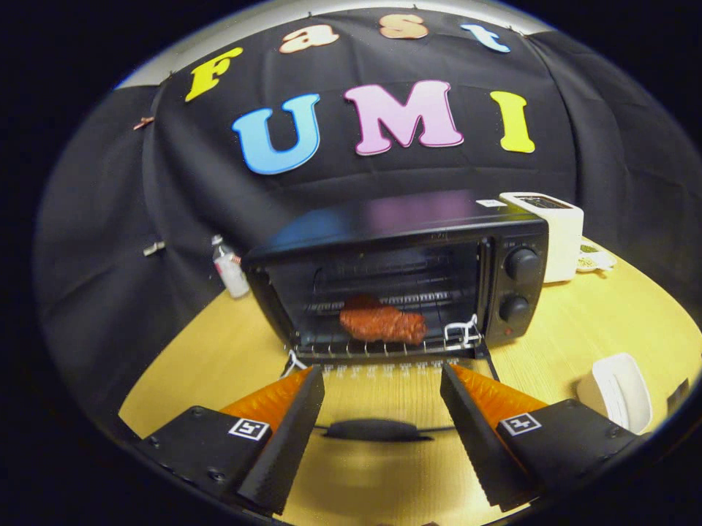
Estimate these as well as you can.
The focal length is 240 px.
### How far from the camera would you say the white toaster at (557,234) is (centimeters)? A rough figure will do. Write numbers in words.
twenty-nine centimetres

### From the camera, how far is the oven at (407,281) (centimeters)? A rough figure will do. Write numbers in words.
thirty-nine centimetres

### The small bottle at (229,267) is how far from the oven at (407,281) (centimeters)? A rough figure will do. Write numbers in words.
forty-four centimetres

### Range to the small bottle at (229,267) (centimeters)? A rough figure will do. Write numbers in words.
fifty-six centimetres

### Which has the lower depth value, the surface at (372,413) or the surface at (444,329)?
the surface at (372,413)

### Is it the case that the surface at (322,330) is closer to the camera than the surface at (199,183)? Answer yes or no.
yes

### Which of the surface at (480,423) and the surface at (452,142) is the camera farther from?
the surface at (452,142)

